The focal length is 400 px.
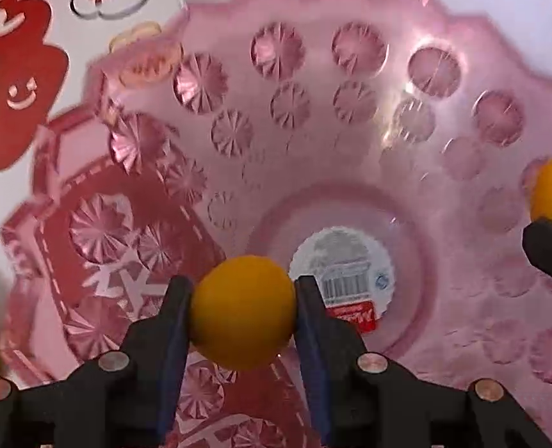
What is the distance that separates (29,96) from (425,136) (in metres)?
0.254

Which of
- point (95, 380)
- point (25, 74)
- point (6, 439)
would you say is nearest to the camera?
point (6, 439)

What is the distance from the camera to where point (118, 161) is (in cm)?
15.8

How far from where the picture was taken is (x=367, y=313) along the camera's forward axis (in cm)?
18.5

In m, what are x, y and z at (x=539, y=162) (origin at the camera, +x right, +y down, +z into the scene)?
(0.137, -0.028, 0.168)

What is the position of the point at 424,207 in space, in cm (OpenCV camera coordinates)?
(7.9, -0.8, 20.0)

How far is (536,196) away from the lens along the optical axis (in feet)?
0.387

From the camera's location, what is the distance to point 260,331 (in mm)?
109

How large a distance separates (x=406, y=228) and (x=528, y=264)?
69 millimetres

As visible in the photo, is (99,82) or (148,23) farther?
(148,23)

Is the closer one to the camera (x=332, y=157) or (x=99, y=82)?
(x=99, y=82)

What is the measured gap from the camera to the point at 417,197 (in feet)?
0.661

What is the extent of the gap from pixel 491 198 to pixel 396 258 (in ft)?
0.197

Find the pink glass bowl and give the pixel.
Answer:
(367, 113)

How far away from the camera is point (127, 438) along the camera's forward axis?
0.069 m

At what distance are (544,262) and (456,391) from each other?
6.3 centimetres

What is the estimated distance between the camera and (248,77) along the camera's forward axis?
18.4 cm

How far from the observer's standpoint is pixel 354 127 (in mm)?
201
